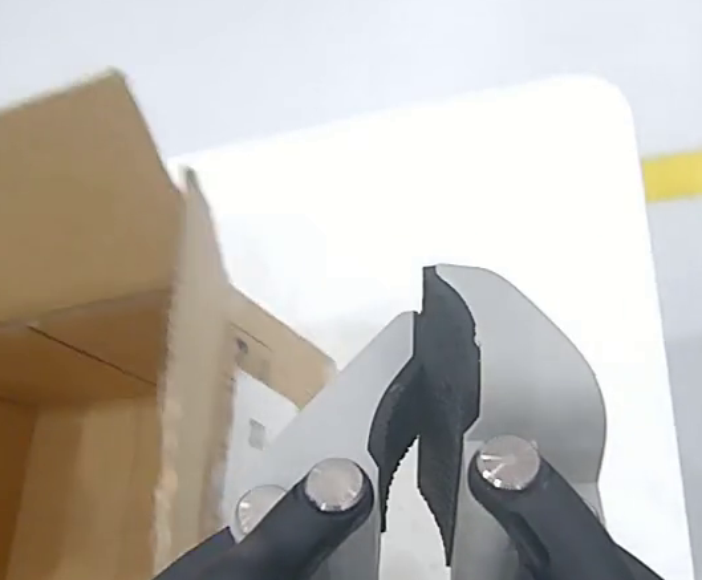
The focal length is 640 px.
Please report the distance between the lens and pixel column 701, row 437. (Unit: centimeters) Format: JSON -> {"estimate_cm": 91}
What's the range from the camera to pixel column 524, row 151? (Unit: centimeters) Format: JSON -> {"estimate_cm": 52}
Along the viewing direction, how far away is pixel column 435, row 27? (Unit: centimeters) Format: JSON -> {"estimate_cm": 149}
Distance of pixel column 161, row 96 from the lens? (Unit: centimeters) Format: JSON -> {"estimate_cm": 175}
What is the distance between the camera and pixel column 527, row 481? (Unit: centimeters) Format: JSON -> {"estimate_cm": 8}
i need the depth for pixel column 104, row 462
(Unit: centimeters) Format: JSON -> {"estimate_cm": 56}
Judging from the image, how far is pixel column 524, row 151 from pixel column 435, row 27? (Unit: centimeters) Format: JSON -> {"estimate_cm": 109}
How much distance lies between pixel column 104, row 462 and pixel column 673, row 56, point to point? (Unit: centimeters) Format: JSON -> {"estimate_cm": 124}
